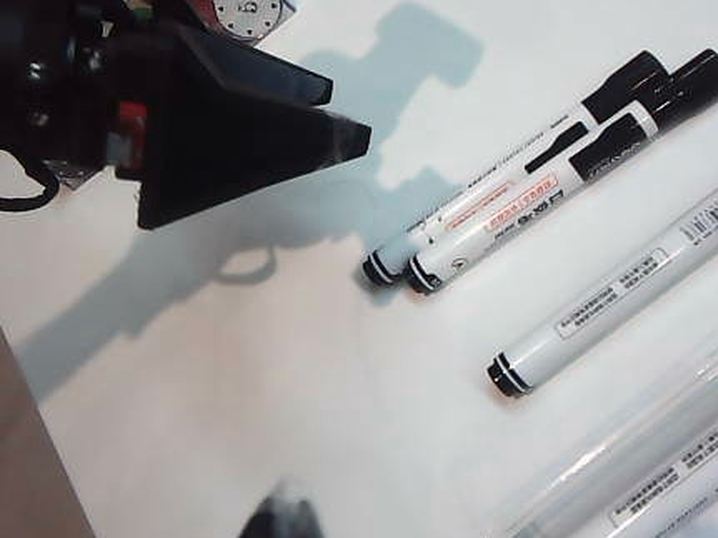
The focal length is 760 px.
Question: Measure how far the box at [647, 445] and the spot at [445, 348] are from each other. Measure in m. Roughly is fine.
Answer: 0.08 metres

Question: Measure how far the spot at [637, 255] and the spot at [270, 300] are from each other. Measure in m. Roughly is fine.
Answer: 0.18 metres

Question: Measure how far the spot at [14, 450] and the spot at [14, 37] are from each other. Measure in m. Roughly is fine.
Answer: 2.02 metres

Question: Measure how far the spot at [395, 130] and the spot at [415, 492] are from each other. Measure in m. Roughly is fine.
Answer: 0.17 metres

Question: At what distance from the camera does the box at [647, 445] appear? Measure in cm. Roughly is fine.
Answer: 25 centimetres

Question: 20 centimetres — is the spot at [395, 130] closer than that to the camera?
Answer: no

